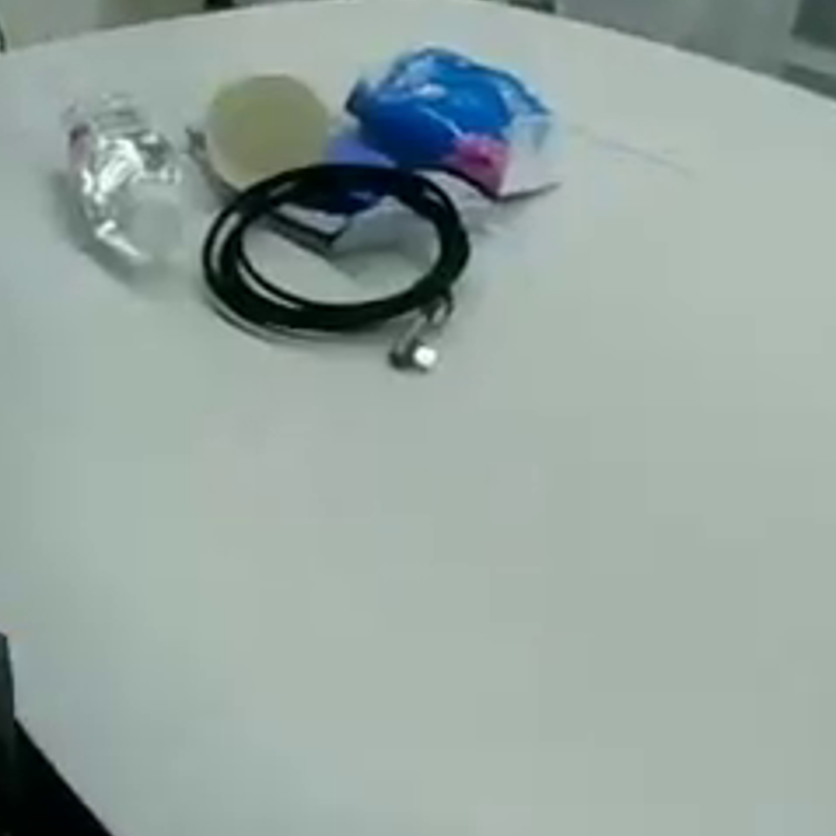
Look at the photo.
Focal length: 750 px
Input: To move the view from the round roll over to the bottle at [117, 176], should the camera pan left or right?
(a) right
(b) left
Output: b
Input: Reading the photo right to left like a line of Arabic text, do you come to the round roll before or after the photo's centre?
(a) after
(b) before
Output: a
Input: With image x growing to the right, if the target is the blue packet at [449, 117] and the gripper is at the bottle at [117, 176], is the error (target x minus gripper x) negative or positive?
(a) positive
(b) negative
Output: a
